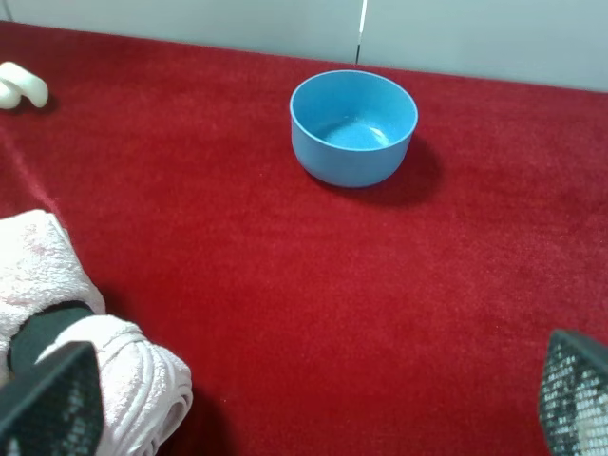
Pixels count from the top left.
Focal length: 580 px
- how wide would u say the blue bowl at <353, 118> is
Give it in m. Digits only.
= 0.110
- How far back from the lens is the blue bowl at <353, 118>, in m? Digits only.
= 0.578
